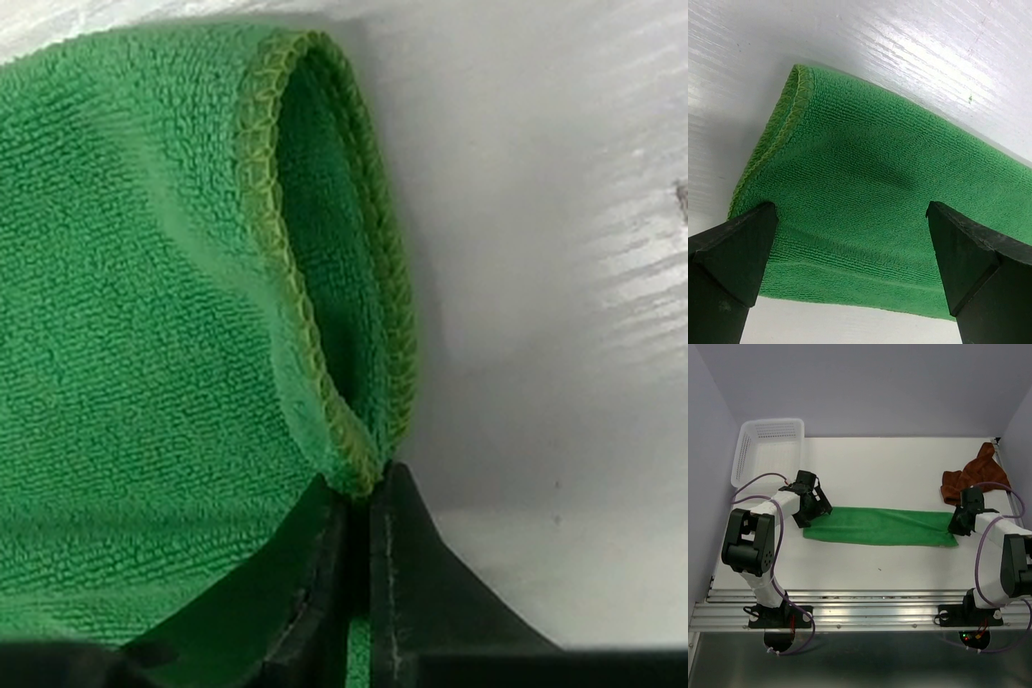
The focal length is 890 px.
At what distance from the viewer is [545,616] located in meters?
0.152

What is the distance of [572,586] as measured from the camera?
0.488ft

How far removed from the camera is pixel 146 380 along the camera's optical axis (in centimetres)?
14.3

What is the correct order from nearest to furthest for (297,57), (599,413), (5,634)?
(297,57)
(599,413)
(5,634)

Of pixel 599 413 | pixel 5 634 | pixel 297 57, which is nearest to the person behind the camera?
pixel 297 57

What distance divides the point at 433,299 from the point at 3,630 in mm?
99

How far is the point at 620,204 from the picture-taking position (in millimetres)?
125

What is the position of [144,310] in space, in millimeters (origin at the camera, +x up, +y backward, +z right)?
(5, -139, -31)

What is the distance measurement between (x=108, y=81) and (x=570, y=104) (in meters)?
0.063

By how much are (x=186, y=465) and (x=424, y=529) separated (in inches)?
2.03

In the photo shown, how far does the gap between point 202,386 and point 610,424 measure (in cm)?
6.4

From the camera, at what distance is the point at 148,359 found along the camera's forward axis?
0.464 ft

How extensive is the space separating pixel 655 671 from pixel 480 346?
4.15 inches

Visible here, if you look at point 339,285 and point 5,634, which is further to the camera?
point 5,634

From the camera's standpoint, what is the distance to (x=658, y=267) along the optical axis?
0.127m

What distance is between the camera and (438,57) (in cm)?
12.3

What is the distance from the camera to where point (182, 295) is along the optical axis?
13.7cm

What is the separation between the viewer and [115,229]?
135 millimetres

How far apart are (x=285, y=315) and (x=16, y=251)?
0.149ft

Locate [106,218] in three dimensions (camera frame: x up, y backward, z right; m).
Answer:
(0.019, -0.135, -0.035)

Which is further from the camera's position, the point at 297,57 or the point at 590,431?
the point at 590,431

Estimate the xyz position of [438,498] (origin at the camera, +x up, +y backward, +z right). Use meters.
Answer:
(-0.026, -0.147, 0.016)
